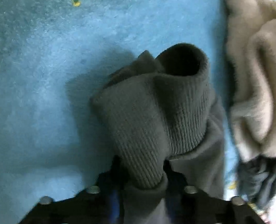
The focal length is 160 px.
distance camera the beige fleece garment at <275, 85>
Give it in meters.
It's roughly 0.153 meters from the lens.
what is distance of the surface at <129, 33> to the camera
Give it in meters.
Somewhere near 0.142 meters.
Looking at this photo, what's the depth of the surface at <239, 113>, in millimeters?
Approximately 189 millimeters.
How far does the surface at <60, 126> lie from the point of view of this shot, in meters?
It's about 0.117 meters away.
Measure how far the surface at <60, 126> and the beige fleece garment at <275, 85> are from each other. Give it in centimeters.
Just about 25.6 centimeters.
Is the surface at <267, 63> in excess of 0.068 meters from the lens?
yep
